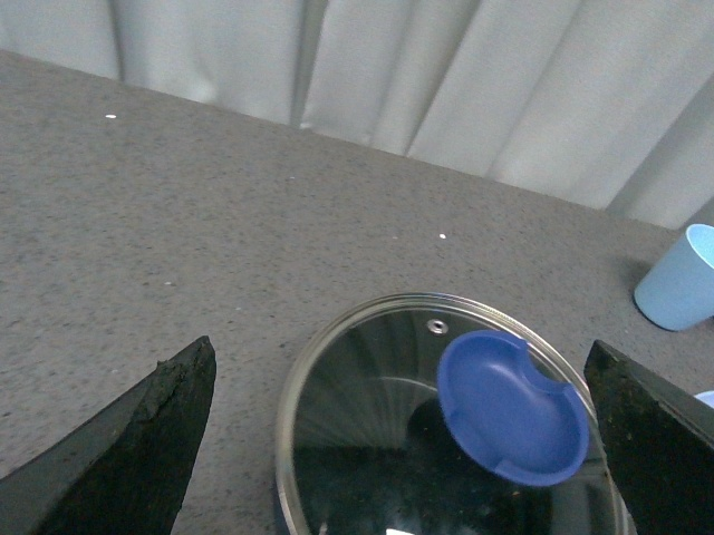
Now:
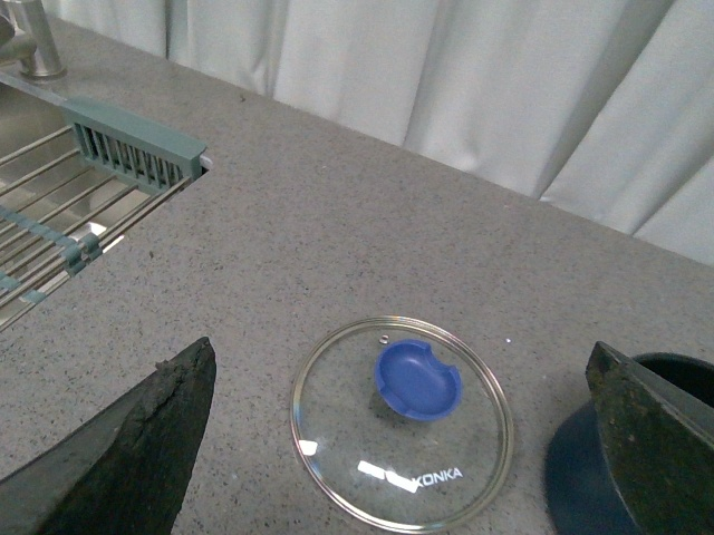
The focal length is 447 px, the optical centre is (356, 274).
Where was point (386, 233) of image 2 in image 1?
[74, 195]
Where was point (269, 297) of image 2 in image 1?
out of view
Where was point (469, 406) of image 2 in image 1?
hidden
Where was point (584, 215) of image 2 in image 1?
[350, 140]
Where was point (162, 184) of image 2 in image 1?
out of view
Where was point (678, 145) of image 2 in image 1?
[423, 44]
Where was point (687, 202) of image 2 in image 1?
[445, 110]
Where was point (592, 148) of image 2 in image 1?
[333, 56]
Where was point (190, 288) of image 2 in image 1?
out of view
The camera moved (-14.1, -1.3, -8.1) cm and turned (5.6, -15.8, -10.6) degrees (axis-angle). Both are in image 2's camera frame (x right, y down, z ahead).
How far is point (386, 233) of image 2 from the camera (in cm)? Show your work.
In image 1: (74, 195)
Lens distortion: small
With the camera's turn undone = (74, 195) rotated by (-5.6, 15.8, 10.6) degrees = (239, 212)
Parallax in x = 239 - 386 = -147 px
Pixels from centre = 239 - 356 = -117 px
Depth = (focal length * move right - pixels from centre * move ahead) / parallax = (447 * (-14.1) - (-117) * (-8.1)) / (-147) = (-6302.7 - 947.7) / (-147) = -7250.4 / (-147) = 49.3 cm
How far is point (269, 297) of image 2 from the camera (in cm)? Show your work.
In image 1: out of view, so can't triangulate
Depth by eye ≈ 39.7 cm
